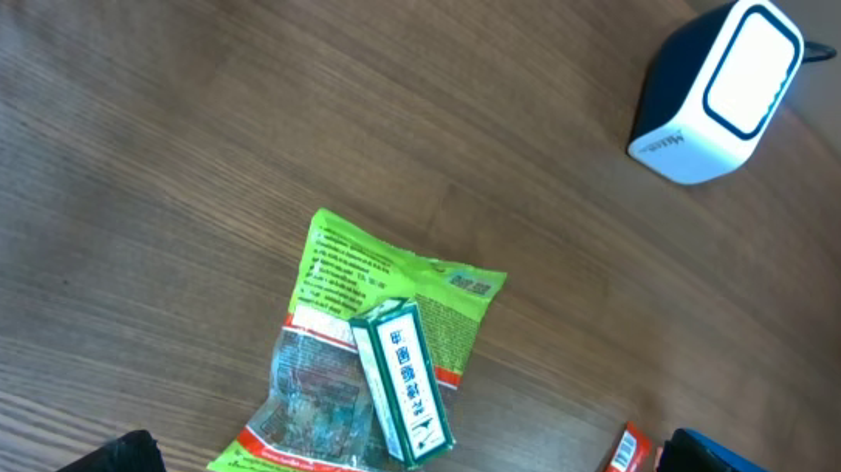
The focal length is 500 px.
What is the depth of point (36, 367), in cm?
25.4
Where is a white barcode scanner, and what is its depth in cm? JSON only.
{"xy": [728, 61], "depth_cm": 37.0}
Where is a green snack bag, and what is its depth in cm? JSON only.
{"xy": [308, 449], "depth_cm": 28.1}
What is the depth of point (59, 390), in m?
0.258
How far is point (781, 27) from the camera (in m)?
0.378
